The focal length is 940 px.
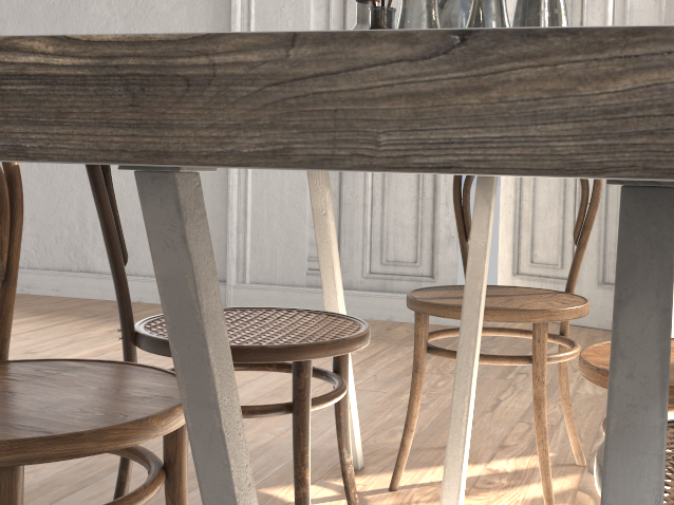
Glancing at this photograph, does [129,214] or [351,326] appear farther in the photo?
[129,214]

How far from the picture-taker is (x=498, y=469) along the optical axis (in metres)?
2.35

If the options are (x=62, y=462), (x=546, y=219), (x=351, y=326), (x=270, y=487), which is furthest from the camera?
(x=546, y=219)

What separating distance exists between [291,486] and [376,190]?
2585mm

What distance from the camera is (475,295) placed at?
1.82 metres

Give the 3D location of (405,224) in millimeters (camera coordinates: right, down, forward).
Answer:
(337, -139, 4619)

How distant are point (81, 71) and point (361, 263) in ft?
14.7

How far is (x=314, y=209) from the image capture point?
2.06 m

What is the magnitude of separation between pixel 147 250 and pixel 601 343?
377cm

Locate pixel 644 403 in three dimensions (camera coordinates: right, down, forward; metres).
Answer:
(0.19, 0.09, 0.57)

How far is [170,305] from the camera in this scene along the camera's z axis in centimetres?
80

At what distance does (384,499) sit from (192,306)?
1.47m

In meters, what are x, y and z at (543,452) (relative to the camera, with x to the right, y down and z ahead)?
(0.45, 0.44, 2.05)

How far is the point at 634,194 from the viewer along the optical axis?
61 centimetres

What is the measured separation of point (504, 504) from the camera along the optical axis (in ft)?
6.93

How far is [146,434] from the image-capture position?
113cm

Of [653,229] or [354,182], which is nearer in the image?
[653,229]

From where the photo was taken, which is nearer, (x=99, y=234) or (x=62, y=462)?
(x=62, y=462)

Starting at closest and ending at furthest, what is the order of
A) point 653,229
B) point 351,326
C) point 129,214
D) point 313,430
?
point 653,229 → point 351,326 → point 313,430 → point 129,214

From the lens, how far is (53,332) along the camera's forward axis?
420 cm

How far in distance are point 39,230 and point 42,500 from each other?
134 inches

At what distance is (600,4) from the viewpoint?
435 cm

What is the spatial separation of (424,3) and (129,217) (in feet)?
14.1
